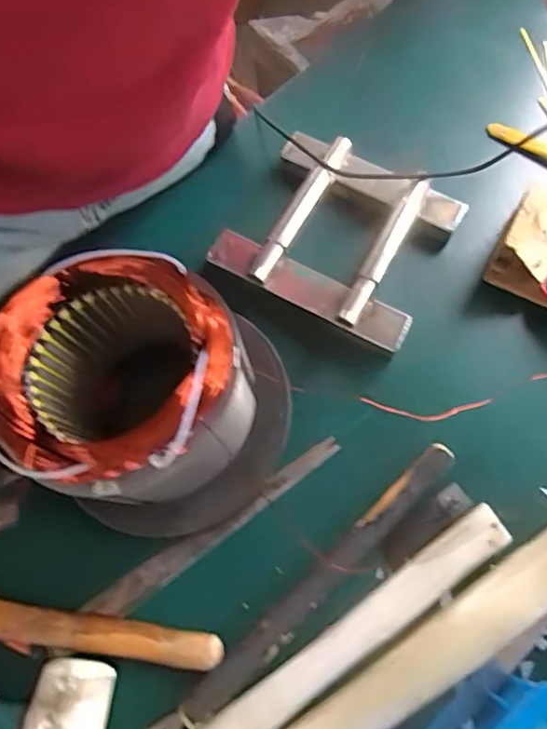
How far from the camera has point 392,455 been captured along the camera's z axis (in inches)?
19.16

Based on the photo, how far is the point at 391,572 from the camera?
0.463 metres

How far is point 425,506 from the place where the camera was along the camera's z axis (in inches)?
18.63

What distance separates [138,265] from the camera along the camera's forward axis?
36.8 centimetres

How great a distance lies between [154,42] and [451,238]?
361mm

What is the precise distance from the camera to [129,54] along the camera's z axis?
0.283m

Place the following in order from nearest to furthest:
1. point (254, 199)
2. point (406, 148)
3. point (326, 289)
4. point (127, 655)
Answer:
1. point (127, 655)
2. point (326, 289)
3. point (254, 199)
4. point (406, 148)

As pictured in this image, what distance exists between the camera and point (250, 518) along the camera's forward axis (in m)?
0.483

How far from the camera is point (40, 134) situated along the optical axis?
14.31 inches

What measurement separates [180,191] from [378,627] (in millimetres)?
454

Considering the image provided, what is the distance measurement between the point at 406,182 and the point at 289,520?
1.088ft

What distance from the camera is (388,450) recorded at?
19.21 inches

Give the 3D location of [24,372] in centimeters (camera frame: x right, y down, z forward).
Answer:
(-15.7, 0.2, 37.5)

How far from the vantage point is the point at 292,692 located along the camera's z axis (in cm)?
43.7

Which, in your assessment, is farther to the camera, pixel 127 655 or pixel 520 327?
pixel 520 327

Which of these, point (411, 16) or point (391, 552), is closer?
point (391, 552)

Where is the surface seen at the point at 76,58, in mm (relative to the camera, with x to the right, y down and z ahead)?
(-103, -162, 283)

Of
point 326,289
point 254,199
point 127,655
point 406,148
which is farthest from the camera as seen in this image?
point 406,148

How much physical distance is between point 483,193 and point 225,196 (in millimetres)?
277

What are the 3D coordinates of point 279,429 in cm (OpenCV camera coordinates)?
(0.6, 5.2, 49.2)

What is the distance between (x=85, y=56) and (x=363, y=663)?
1.453 ft

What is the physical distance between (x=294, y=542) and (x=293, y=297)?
0.205m

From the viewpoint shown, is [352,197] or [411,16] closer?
[352,197]
